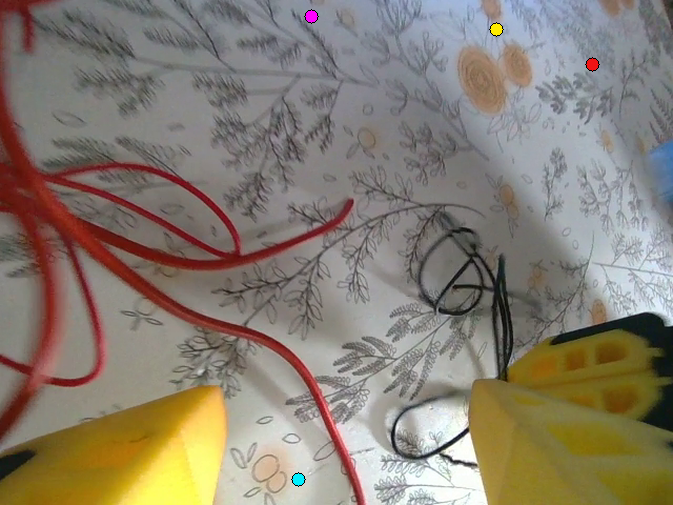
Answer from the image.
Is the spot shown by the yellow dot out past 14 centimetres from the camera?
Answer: Yes
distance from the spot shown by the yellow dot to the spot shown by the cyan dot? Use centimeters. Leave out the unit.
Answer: 25.7
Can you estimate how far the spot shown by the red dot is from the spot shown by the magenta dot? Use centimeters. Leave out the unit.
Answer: 24.7
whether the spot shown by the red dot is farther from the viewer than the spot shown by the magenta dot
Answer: Yes
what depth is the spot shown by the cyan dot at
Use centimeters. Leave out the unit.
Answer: 13.7
